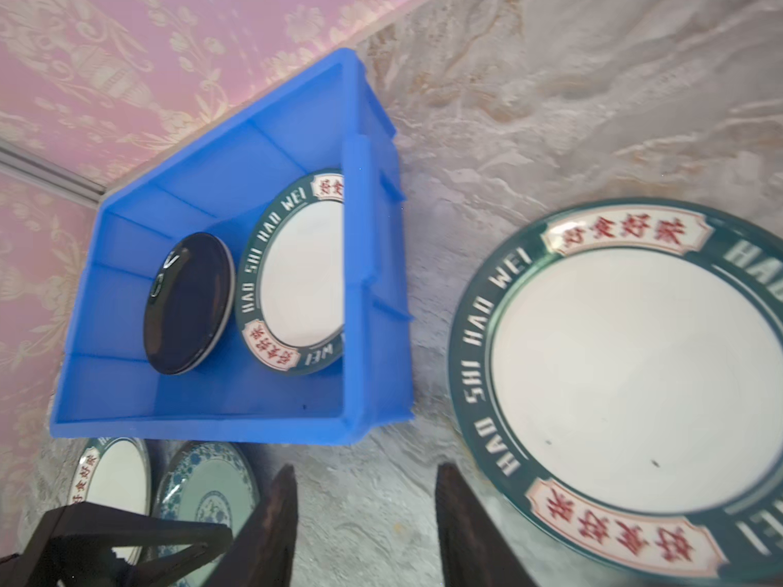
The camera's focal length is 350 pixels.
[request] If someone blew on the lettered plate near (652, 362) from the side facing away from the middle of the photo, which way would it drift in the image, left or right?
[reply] left
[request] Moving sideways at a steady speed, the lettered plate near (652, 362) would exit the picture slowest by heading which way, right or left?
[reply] left
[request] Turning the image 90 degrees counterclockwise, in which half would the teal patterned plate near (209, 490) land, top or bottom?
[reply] bottom
